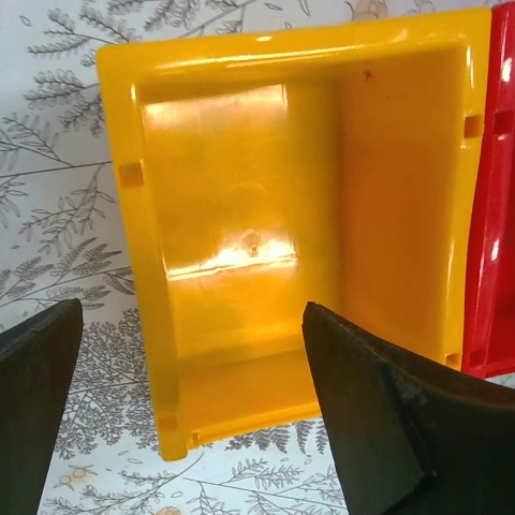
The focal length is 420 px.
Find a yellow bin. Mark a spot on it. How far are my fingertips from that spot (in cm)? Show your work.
Where the fingertips would meet: pixel (192, 312), depth ≈ 14.9 cm
Yellow bin: pixel (296, 165), depth ≈ 20.7 cm
Ahead = object depth - fingertip depth = 20.7 - 14.9 = 5.8 cm
Right of the fingertips ≈ 5.1 cm
Down from the fingertips ≈ -6.5 cm
Total distance = √(ahead² + right² + down²) = √(5.8² + 5.1² + (-6.5)²) = 10.1 cm
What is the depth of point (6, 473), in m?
0.09
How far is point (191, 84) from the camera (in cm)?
18.6
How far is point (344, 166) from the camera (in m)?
0.21
